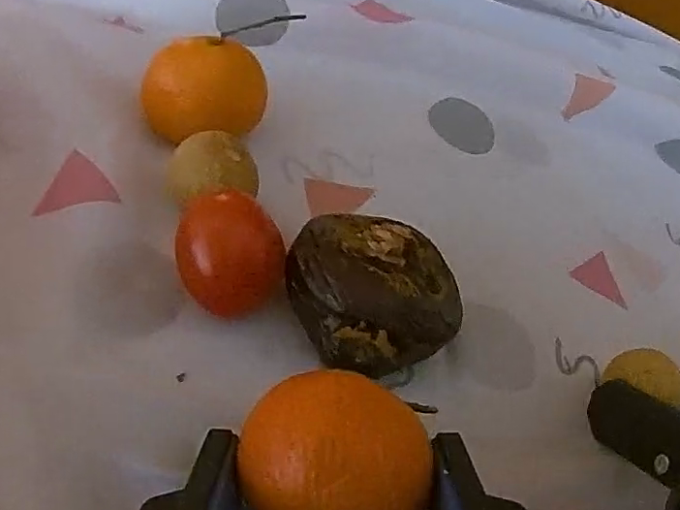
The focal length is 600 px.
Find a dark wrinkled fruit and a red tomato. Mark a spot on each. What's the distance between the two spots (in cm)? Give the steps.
Dark wrinkled fruit: at (375, 295), depth ≈ 13.8 cm
Red tomato: at (230, 251), depth ≈ 13.5 cm
Offset across the image ≈ 3.5 cm
Depth offset = 13.8 - 13.5 = 0.3 cm
Distance = √(offset across the image² + depth offset²) = √(3.5² + 0.3²) = 3.5 cm
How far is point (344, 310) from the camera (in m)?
0.136
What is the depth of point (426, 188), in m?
0.205
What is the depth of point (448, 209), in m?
0.202
